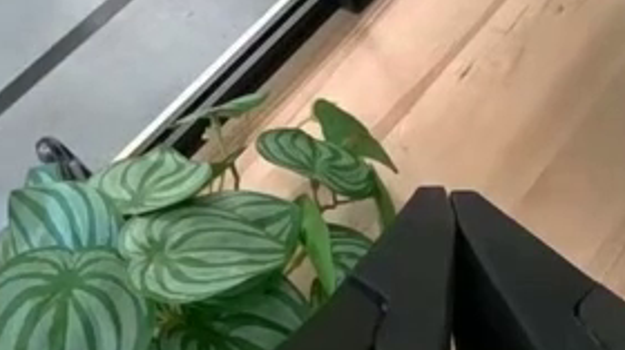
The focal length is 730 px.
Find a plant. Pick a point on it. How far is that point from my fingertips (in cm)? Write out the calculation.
Where the fingertips would meet: pixel (444, 234), depth ≈ 11.0 cm
Plant: pixel (146, 257), depth ≈ 24.2 cm
Ahead = object depth − fingertip depth = 24.2 − 11.0 = 13.2 cm
Right of the fingertips ≈ -8.8 cm
Down from the fingertips ≈ 3.1 cm
Straight-line distance = √(ahead² + right² + down²) = √(13.2² + (-8.8)² + 3.1²) = 16.2 cm
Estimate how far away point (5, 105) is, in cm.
180.7
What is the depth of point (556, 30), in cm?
44.0
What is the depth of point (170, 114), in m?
0.446
